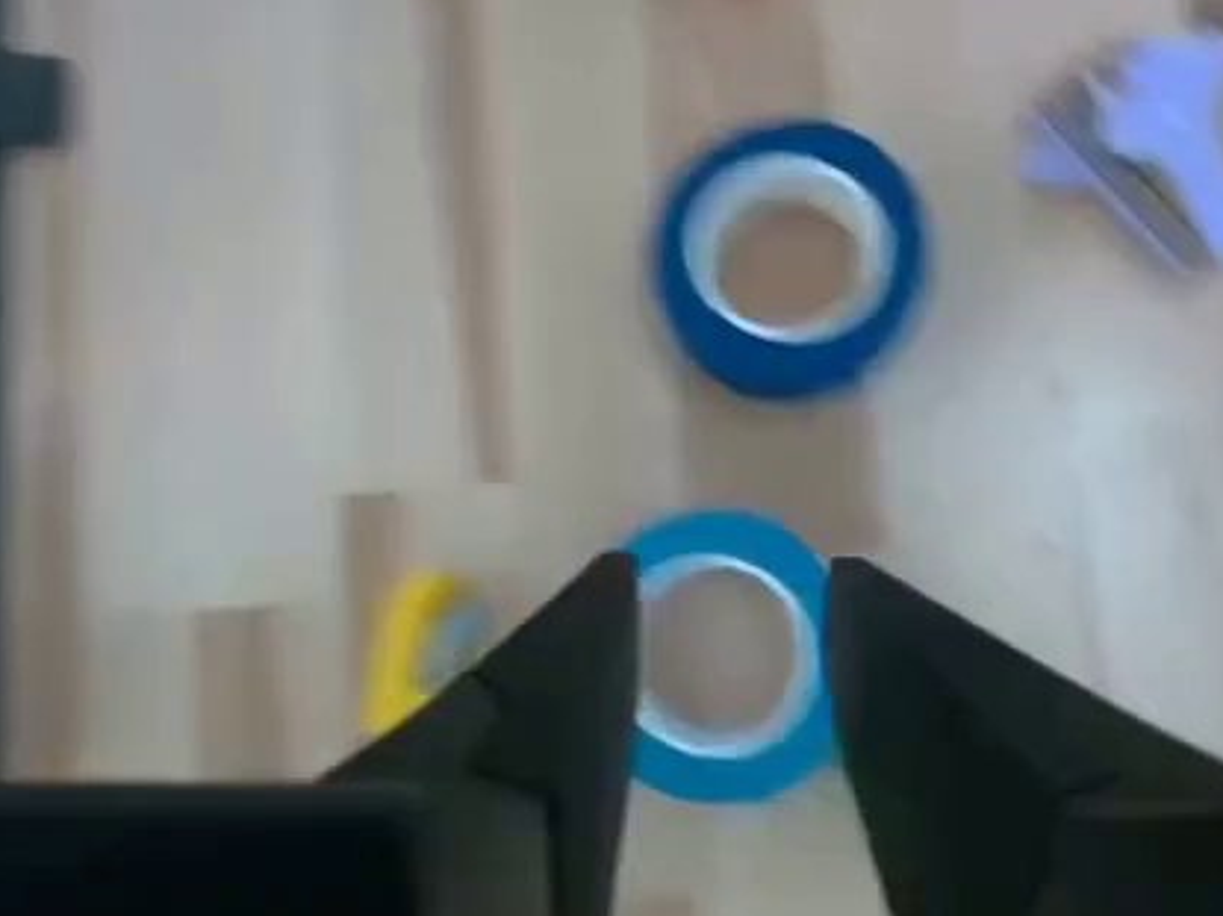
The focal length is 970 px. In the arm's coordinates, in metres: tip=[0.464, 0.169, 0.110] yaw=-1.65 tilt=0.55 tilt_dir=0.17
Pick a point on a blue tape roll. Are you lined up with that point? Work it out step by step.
Blue tape roll: pixel (729, 649)
Spot straight below the gripper: (764, 593)
Gap right in the picture ~ -0.008 m
Gap up in the picture ~ -0.013 m
Picture right, in the arm's axes = (cos(yaw), sin(yaw)) = (cos(-1.65), sin(-1.65)) = (-0.079, -0.997)
Picture up, in the arm's axes = (-sin(yaw), cos(yaw)) = (0.997, -0.079)
Move = gap right * picture right + gap up * picture up = -0.008 * (-0.079, -0.997) + (-0.013) * (0.997, -0.079) = (-0.012, 0.009) m
Target = tip + move = (0.464, 0.169) + (-0.012, 0.009) = (0.452, 0.178) m
Length of the move = sqrt((-0.012)**2 + 0.009**2) = 0.015 m
Lined up (within 0.02 m)? 0.015 < 0.02, so yes
